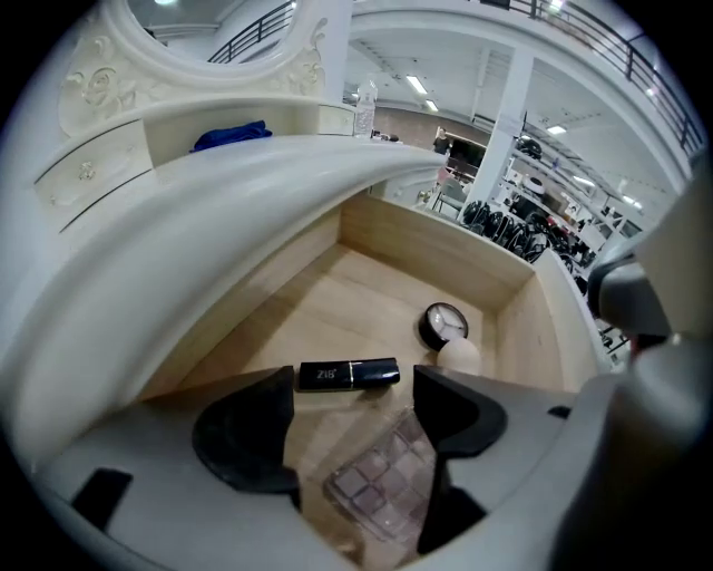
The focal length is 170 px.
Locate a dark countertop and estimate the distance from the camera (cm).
I can't find the dark countertop in this picture.
Checking: how far is point (x=277, y=365) from point (x=204, y=337)?
About 6.6 cm.
Check whether the camera can see a pale egg-shaped sponge.
yes
Give the pixel coordinates of a black lipstick tube.
(x=348, y=374)
Check whether the camera can see a round black compact.
yes
